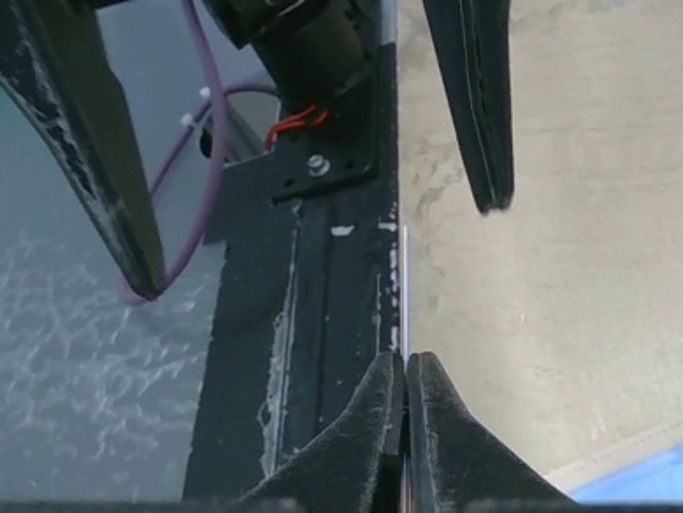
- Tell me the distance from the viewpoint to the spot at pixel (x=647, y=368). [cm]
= 31.2
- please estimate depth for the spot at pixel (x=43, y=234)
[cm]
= 57.1
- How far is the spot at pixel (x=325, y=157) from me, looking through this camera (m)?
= 0.476
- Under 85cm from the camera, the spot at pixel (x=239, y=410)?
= Yes.
